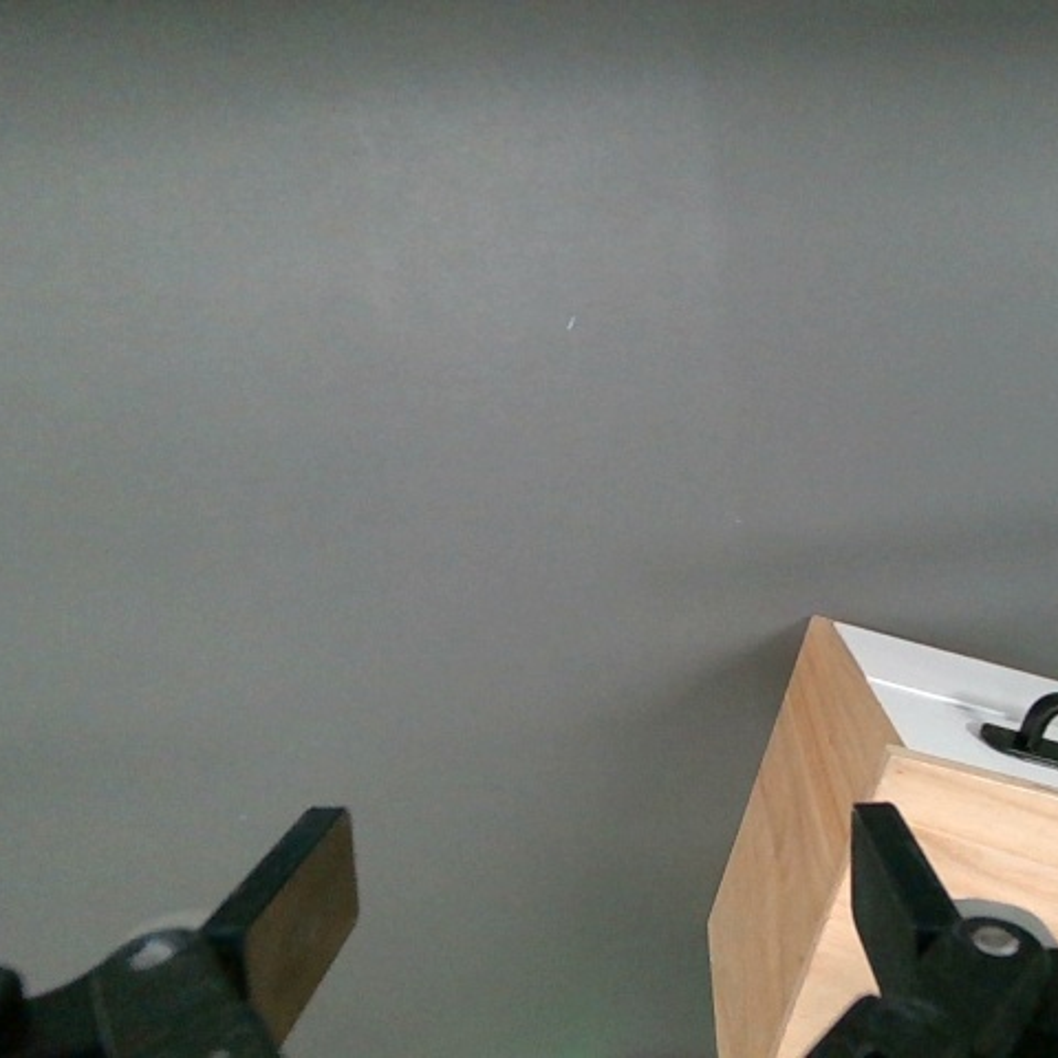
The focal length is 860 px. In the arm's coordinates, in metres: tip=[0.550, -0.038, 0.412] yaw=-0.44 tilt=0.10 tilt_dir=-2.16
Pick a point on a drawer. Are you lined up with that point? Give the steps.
Drawer: at (984, 699)
Where the gripper would land: (653, 513)
Offset right in the picture ≈ 0.195 m
Offset up in the picture ≈ -0.100 m
Picture right, in the arm's axes = (cos(yaw), sin(yaw)) = (cos(-0.44), sin(-0.44)) = (0.905, -0.426)
Picture up, in the arm's axes = (-sin(yaw), cos(yaw)) = (0.426, 0.905)
Move = offset right · picture right + offset up · picture up = 0.195 · (0.905, -0.426) + (-0.100) · (0.426, 0.905) = (0.134, -0.174) m
New position = tip + move = (0.550, -0.038) + (0.134, -0.174) = (0.684, -0.212) m
Distance to move = √(0.134² + (-0.174)²) = 0.220 m
Lined up (within 0.02 m)? 0.220 ≥ 0.02, so no
